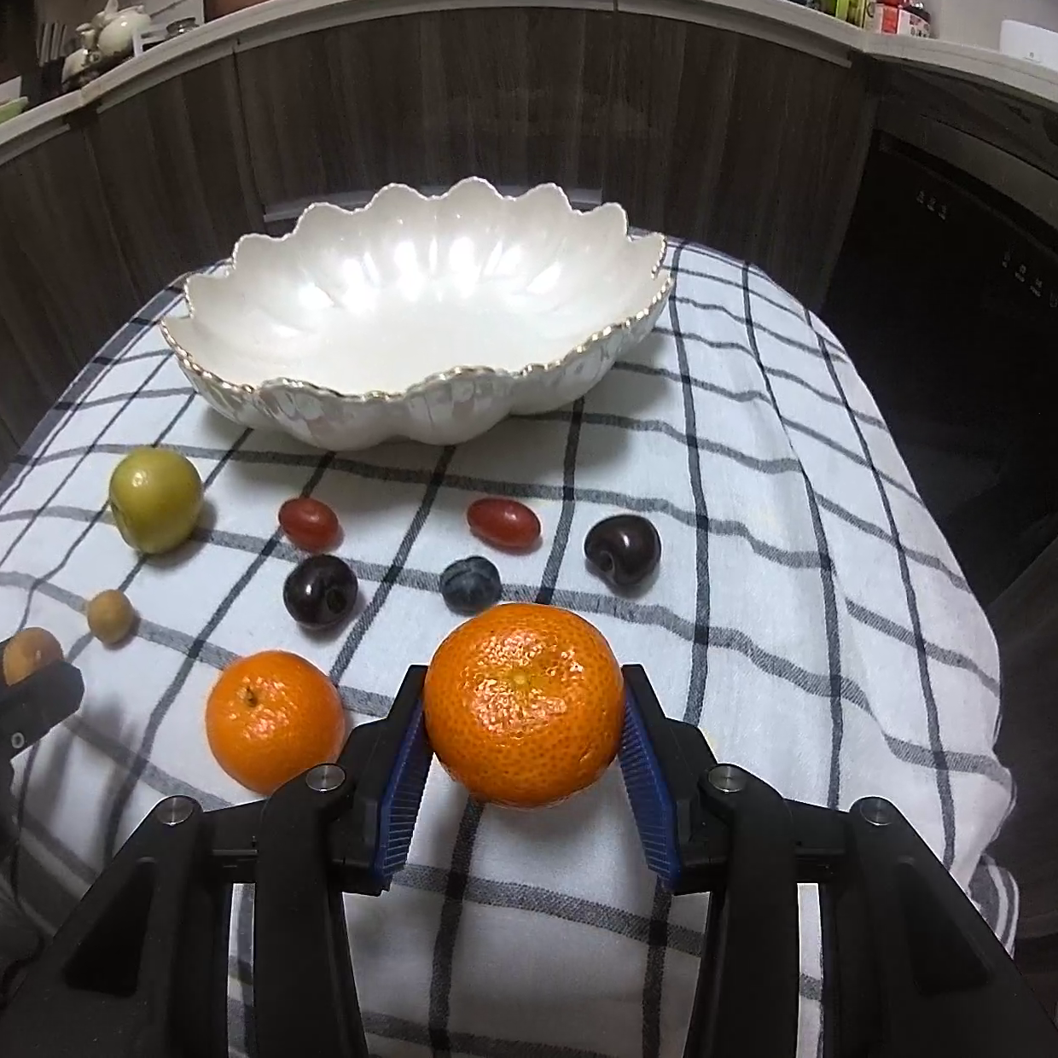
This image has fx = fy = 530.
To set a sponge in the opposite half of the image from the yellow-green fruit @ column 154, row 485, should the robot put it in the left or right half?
right
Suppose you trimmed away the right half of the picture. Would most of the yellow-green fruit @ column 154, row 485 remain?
yes
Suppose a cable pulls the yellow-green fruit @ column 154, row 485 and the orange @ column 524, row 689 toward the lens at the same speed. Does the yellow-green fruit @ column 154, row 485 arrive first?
no
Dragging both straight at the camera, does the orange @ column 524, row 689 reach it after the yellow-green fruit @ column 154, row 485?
no
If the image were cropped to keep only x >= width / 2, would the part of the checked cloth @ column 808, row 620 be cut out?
no
